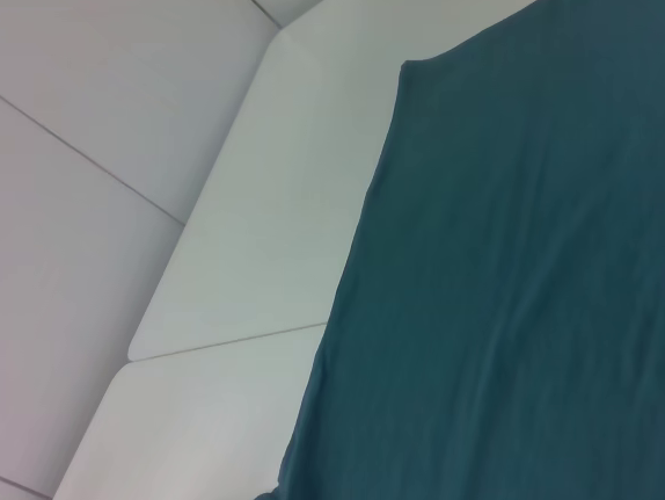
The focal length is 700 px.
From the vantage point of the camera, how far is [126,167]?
0.932 meters

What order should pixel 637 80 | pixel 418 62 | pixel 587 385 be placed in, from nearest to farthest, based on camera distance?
1. pixel 587 385
2. pixel 637 80
3. pixel 418 62

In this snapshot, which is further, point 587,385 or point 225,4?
point 225,4

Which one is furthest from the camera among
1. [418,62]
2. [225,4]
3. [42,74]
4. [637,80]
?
[225,4]

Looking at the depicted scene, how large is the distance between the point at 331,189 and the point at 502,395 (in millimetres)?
341

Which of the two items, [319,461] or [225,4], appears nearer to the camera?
[319,461]

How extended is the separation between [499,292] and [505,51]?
251mm

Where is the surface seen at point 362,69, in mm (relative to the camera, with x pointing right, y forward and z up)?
(34, 804, 207)

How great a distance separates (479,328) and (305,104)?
498 mm

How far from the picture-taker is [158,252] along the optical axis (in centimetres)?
95.2

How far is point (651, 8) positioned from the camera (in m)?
0.495

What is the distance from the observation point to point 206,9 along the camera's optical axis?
102.3 centimetres

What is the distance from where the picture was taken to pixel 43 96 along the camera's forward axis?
0.864m

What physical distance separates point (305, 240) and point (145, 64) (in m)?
0.432

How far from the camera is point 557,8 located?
1.900 feet

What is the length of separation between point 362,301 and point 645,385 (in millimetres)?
248

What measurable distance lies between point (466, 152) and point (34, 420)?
1.925ft

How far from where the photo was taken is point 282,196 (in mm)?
777

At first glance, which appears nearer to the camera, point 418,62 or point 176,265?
point 418,62

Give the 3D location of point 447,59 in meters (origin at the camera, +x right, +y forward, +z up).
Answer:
(0.108, 0.660, 0.178)

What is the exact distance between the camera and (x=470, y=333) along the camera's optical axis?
0.449m

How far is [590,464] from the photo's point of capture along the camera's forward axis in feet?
1.128

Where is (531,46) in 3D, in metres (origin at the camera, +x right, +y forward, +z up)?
(0.163, 0.578, 0.166)
